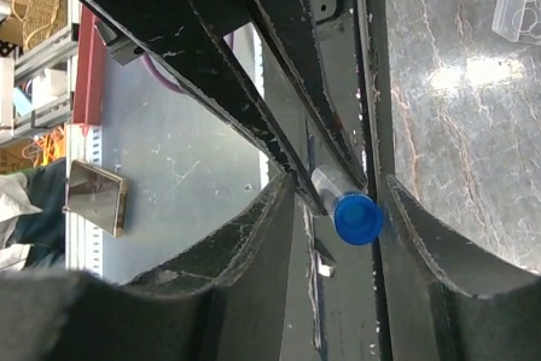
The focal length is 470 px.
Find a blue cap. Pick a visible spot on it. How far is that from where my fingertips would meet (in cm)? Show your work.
Where the fingertips would meet: pixel (335, 185), depth ≈ 14.9 cm
Blue cap: pixel (359, 220), depth ≈ 12.6 cm
Forward = object depth − fingertip depth = 12.6 − 14.9 = -2.3 cm
Right of the fingertips ≈ 0.6 cm
Down from the fingertips ≈ 0.6 cm
Distance = √(forward² + right² + down²) = √((-2.3)² + 0.6² + 0.6²) = 2.5 cm
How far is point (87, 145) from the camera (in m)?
0.701
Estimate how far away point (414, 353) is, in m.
0.073
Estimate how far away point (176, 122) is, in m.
0.566
